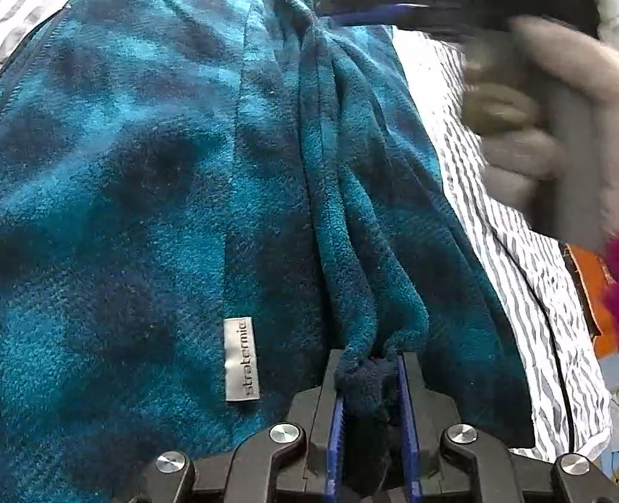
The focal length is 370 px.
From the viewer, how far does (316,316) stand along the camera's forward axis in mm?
139

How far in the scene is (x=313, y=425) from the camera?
0.08 metres

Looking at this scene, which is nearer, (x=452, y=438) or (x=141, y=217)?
(x=452, y=438)

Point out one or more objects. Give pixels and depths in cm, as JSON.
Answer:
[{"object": "striped bedcover", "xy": [520, 274], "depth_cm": 37.8}, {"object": "teal fleece", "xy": [117, 190], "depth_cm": 13.2}]

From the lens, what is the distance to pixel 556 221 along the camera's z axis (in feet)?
0.45

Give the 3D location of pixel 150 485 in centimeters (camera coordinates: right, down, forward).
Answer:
(-3.6, 4.8, 6.2)

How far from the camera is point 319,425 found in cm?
8.3

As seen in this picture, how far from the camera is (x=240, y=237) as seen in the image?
150 millimetres

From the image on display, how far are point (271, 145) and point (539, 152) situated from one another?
0.12 metres

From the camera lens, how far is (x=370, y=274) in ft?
0.46

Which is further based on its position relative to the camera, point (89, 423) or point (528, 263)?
point (528, 263)

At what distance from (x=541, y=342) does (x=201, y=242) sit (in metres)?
0.36

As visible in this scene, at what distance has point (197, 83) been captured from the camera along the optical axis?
176 mm

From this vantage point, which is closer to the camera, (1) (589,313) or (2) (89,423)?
(2) (89,423)

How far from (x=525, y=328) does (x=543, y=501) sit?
0.32 meters

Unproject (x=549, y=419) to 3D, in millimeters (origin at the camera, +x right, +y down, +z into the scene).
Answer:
(225, 162, 274)

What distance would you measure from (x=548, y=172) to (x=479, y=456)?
12.3 centimetres

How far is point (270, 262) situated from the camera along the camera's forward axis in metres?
0.15
